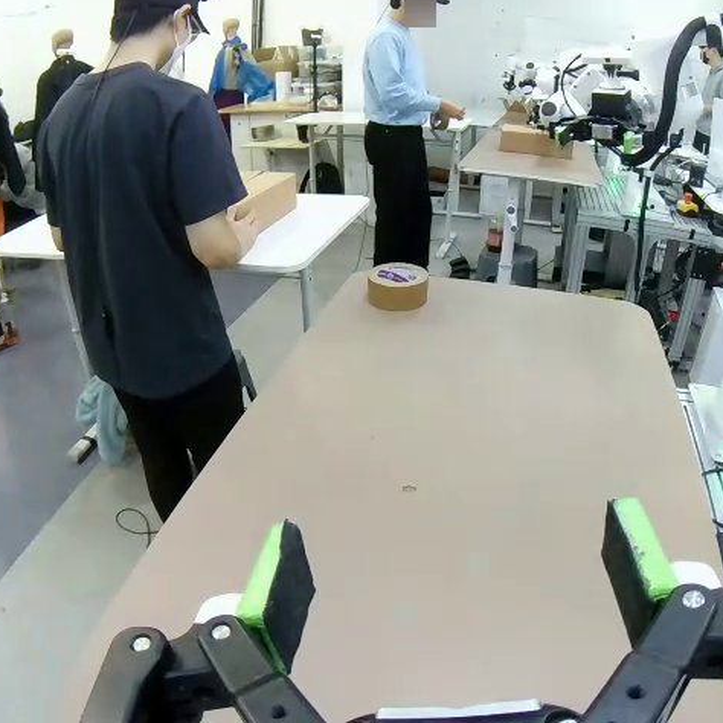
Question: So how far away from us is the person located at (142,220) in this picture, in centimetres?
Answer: ~81 cm

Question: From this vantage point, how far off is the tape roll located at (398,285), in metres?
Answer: ~0.95 m

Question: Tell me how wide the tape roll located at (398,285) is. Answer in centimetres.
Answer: ~11 cm

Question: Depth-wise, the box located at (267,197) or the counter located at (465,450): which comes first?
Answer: The counter

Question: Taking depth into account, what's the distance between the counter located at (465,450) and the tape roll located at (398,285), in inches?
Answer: ~15 in

